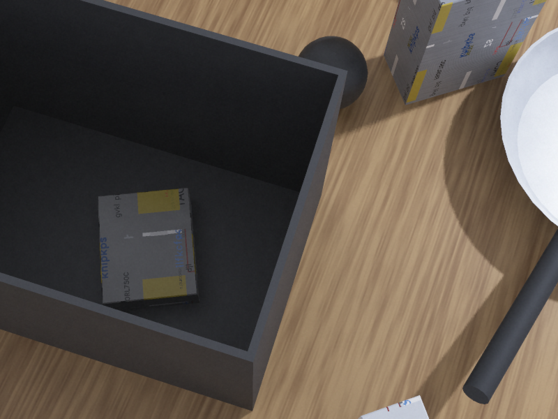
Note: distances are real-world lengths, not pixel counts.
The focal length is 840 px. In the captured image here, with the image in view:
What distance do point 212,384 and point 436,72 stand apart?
339mm

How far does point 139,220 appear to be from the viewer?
2.318 ft

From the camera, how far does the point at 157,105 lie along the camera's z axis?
0.677m

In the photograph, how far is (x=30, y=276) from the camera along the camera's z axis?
71.7 centimetres

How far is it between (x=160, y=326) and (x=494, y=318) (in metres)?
0.346

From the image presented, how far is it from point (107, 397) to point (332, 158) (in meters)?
0.287

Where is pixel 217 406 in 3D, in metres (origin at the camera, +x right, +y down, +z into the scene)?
(-0.050, 0.161, 0.687)

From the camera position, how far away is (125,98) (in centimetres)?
68.3

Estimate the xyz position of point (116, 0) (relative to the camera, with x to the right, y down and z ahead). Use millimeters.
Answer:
(-159, -204, 820)

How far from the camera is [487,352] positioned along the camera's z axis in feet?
2.111

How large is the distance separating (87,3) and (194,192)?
229 millimetres

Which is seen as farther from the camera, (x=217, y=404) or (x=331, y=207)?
(x=331, y=207)

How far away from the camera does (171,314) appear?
70.9cm

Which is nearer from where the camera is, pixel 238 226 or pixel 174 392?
pixel 174 392

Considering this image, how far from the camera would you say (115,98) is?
0.689 metres

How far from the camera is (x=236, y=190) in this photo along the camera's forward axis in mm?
751

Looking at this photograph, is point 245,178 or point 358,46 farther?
point 358,46

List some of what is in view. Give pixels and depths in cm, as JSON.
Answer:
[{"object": "box", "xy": [147, 250], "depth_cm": 69.8}]
